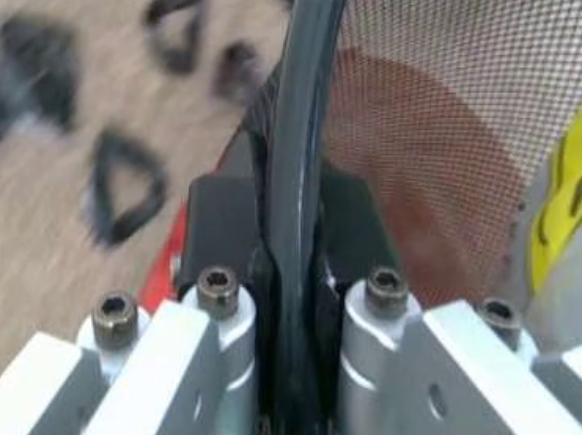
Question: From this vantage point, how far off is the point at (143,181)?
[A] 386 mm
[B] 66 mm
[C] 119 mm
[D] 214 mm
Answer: [A] 386 mm

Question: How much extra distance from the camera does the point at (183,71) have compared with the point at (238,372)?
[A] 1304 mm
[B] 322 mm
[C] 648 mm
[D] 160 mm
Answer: [B] 322 mm

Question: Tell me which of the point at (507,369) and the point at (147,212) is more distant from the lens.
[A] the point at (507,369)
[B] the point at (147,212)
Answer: [B] the point at (147,212)

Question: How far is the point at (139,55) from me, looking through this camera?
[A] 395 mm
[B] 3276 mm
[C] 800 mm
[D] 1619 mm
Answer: [A] 395 mm

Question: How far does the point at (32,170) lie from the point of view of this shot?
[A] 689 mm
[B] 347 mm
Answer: [B] 347 mm

